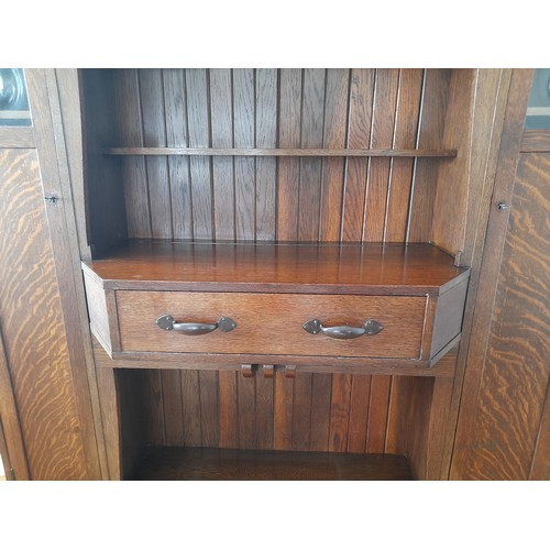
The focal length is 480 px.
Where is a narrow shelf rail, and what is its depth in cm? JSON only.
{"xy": [268, 151], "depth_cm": 99.4}
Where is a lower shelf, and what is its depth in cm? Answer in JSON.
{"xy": [266, 466], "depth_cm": 119.6}
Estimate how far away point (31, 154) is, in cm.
91.5
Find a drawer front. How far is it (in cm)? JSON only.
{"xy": [271, 323], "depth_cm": 86.8}
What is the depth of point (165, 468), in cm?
118.5
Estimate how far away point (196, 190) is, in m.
1.094
